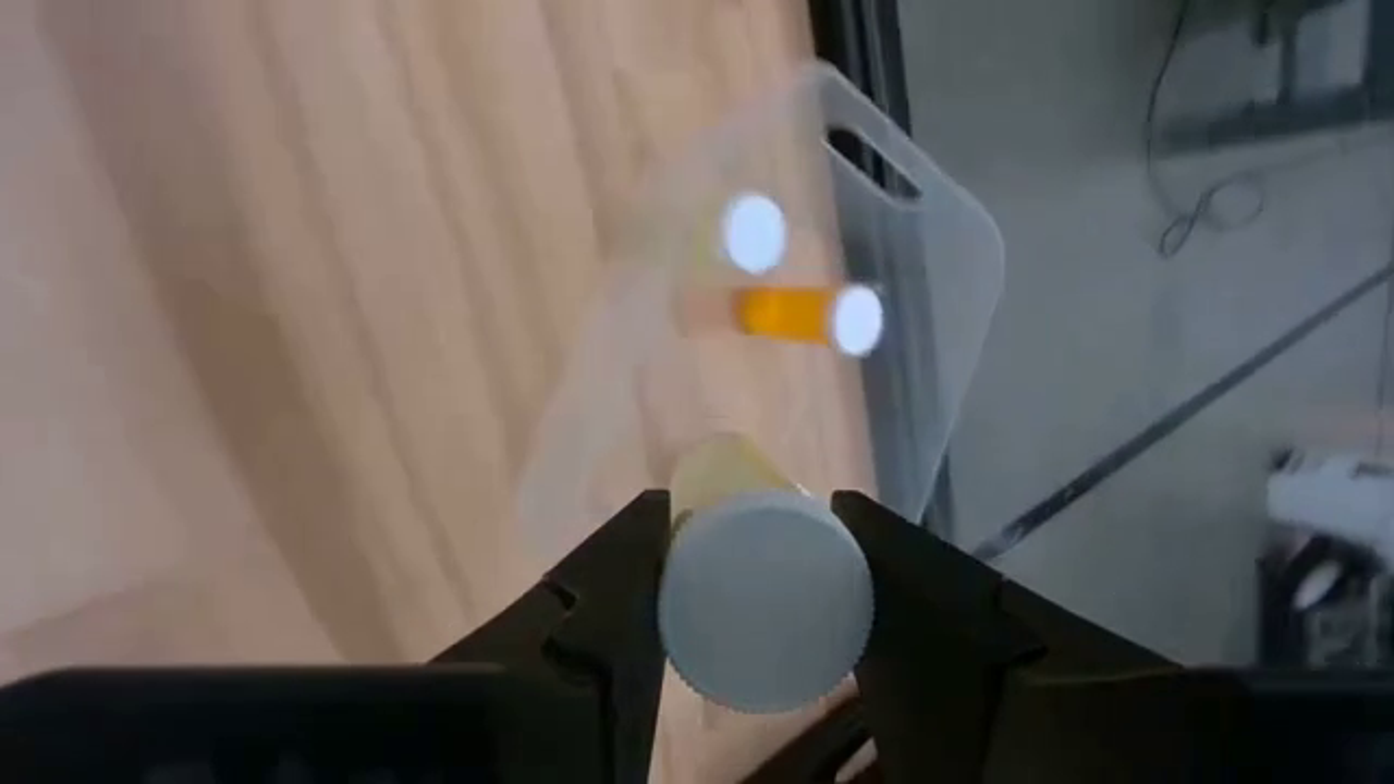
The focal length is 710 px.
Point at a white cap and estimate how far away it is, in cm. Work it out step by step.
Pixel: (763, 599)
Edge pixels: (765, 493), (765, 711)
Size in the image = 711 − 493 = 218 px
Physical size ≈ 2.6 cm
Distance = focal length × physical size / size in the image = 710 × 2.6 / 218 = 8.5 cm
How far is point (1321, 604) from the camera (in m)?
2.333
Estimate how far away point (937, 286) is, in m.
0.302
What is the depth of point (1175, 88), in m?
1.982
